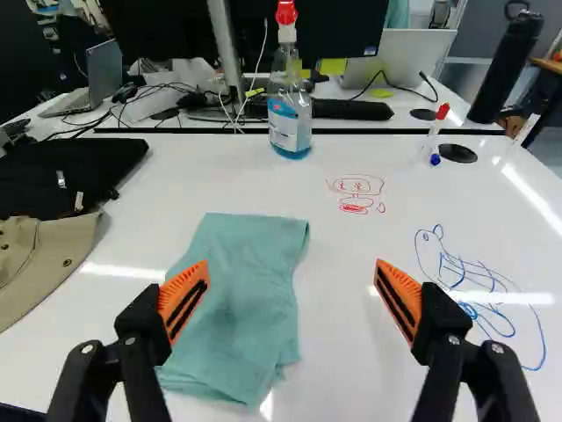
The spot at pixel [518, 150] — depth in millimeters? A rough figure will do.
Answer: about 505 mm
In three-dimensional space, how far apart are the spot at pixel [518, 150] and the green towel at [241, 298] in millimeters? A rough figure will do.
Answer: about 726 mm
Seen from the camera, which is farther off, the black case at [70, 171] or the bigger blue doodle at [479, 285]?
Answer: the black case
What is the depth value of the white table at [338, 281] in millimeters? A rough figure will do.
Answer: about 284 mm
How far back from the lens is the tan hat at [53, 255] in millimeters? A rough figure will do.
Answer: about 308 mm
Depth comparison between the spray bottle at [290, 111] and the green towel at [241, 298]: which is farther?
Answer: the spray bottle
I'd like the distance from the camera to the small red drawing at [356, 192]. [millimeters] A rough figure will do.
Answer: about 409 mm
